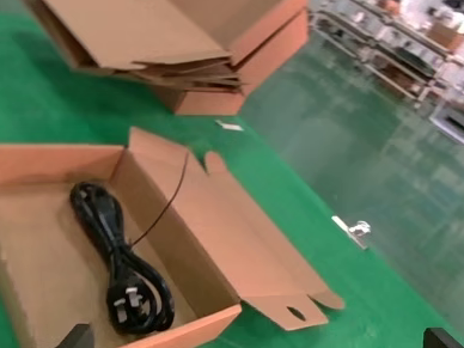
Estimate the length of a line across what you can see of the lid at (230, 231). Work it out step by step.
True size ≈ 33.6 cm
Edges: (139, 129), (314, 324)
Size in pixels = √((314 - 139)² + (324 - 129)²) = 262 px
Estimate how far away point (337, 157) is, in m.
3.49
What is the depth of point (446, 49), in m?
6.18
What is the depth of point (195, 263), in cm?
49.9
